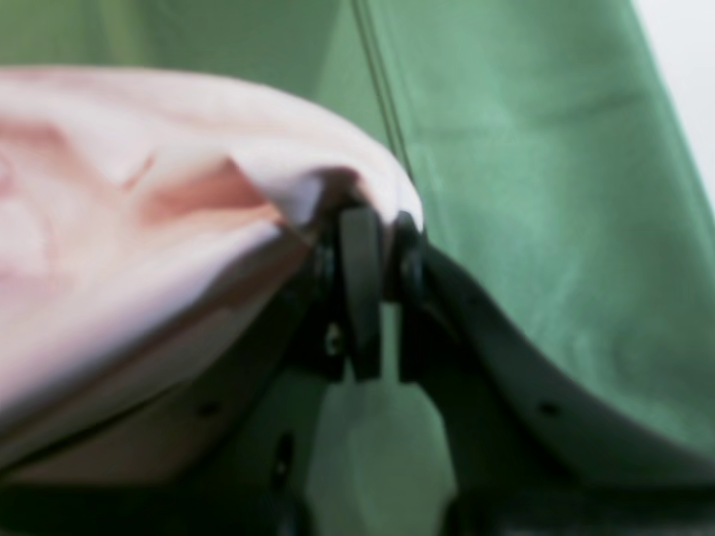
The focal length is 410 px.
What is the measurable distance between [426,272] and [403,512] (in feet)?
0.557

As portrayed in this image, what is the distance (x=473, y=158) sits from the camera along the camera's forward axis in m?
0.233

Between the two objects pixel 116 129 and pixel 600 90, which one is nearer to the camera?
pixel 116 129

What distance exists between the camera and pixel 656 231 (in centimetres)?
22.7

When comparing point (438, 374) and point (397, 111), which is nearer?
point (438, 374)

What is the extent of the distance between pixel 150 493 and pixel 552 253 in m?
0.232

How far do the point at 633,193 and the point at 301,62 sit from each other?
0.208 m

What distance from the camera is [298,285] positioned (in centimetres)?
9.1

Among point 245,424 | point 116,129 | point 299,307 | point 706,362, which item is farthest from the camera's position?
point 706,362

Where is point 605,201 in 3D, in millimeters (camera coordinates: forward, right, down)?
(232, 147, -39)

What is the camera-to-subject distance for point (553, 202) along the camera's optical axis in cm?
23.2

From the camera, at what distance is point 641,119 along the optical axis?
0.238 metres

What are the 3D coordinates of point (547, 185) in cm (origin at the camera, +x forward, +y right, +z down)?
(23.3, 11.2, -4.8)

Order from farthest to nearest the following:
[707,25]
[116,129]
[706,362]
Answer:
1. [707,25]
2. [706,362]
3. [116,129]

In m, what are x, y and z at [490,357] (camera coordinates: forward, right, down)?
(0.066, 0.022, 0.015)

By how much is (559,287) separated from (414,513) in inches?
5.69

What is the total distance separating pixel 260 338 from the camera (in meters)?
0.076

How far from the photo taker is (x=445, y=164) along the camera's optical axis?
0.759 ft

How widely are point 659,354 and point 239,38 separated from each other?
0.974ft

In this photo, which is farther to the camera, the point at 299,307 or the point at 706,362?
the point at 706,362

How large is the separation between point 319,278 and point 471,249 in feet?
0.500

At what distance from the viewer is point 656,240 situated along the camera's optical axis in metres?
0.226

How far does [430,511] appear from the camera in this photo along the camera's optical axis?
0.208m
